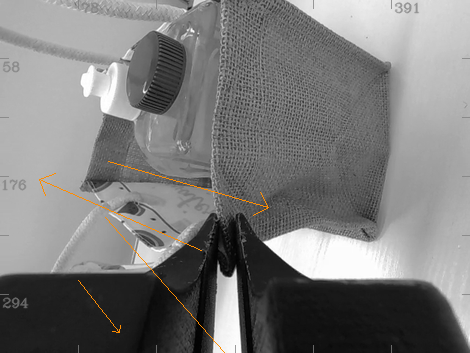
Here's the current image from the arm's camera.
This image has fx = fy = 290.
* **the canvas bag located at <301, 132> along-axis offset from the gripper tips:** 41 millimetres.
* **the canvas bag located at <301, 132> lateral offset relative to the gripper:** Right 41 millimetres.
